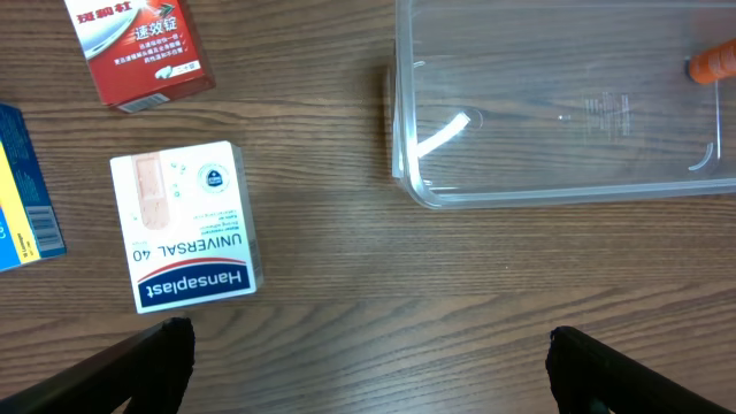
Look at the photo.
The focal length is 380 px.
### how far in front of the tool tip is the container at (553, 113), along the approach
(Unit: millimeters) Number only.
249

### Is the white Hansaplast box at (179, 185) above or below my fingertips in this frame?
above

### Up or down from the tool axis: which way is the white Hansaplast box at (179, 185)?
down

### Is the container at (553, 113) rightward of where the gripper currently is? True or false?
true

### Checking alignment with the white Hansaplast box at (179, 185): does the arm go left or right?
left

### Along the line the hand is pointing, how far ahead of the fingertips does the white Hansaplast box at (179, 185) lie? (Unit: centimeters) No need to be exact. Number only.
16

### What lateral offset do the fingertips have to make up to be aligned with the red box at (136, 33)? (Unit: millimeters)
159 left

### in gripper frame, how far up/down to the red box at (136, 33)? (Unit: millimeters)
68 up

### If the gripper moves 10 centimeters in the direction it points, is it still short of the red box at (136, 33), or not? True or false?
true

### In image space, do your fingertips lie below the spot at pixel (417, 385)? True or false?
false

